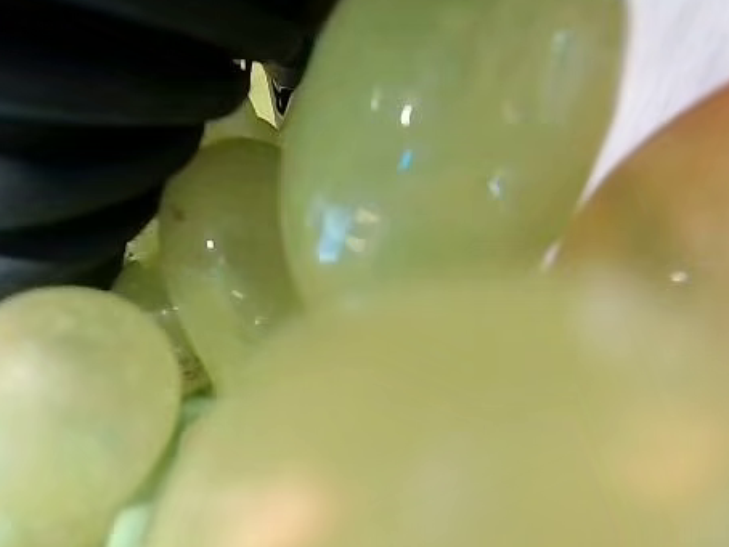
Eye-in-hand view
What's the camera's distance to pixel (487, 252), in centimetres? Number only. 9.3
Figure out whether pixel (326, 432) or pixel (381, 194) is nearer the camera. pixel (381, 194)
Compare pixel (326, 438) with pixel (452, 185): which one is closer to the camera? pixel (452, 185)
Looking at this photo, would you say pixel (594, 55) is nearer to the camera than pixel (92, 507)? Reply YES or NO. YES
